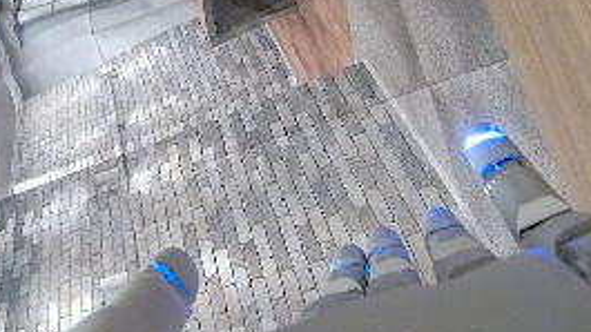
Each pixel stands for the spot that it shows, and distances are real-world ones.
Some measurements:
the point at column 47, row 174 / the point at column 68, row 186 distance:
4.1 cm
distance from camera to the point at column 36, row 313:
65.4 cm
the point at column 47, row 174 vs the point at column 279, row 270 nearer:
the point at column 279, row 270
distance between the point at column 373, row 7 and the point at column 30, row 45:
51.4 cm
